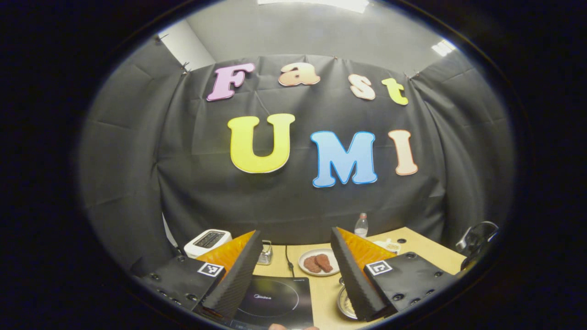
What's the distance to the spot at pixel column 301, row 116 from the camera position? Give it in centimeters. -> 71.9 centimetres
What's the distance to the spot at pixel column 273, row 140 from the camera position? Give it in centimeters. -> 72.1 centimetres
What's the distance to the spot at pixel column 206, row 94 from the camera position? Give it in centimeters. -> 69.4 centimetres
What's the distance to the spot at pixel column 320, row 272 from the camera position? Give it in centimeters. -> 43.5 centimetres
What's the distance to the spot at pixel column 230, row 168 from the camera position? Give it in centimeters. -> 69.6 centimetres
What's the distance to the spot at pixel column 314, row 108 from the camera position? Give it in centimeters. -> 72.0 centimetres
